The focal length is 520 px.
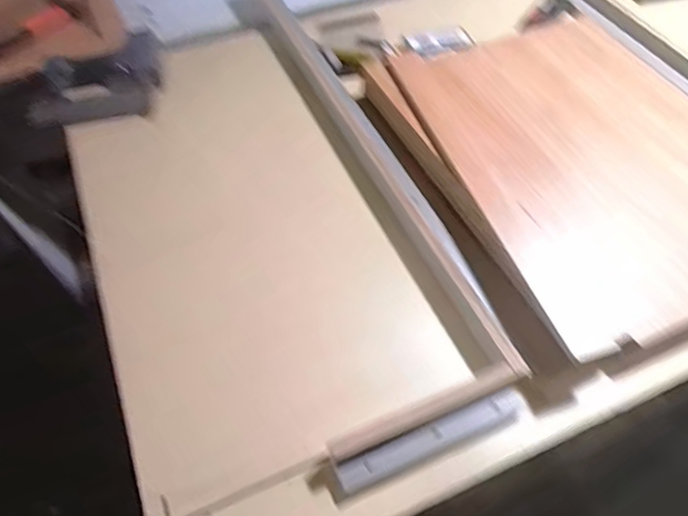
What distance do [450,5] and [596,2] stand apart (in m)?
0.337

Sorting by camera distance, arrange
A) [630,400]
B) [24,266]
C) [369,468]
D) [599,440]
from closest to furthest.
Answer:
1. [369,468]
2. [630,400]
3. [599,440]
4. [24,266]

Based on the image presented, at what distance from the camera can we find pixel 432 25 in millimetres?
1091

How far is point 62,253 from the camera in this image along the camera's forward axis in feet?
4.401

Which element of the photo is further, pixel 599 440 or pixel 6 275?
pixel 6 275

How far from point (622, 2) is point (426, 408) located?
106.1 centimetres

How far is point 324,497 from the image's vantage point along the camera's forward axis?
54.4 cm

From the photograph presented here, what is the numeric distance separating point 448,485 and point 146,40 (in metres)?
0.858

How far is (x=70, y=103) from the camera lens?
84.2 centimetres

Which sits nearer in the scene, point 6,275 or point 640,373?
point 640,373

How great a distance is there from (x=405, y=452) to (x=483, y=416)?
0.099 meters

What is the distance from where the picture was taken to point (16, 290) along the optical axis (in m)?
1.607

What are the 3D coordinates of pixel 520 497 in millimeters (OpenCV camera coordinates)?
(409, 558, 1212)

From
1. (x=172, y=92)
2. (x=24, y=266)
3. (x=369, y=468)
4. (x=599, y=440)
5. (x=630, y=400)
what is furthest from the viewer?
(x=24, y=266)

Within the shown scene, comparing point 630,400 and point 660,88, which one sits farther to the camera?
point 660,88

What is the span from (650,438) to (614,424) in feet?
0.238

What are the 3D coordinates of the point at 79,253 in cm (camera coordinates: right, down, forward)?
(-67.2, -1.1, 132.7)

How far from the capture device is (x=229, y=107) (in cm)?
90.6

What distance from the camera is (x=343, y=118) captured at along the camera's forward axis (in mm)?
855

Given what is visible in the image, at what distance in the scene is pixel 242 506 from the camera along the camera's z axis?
1.766 ft

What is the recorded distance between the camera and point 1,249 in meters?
1.553

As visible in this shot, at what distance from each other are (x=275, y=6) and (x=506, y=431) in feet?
3.224

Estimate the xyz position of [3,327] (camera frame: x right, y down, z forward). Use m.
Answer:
(-1.072, 0.220, 1.643)
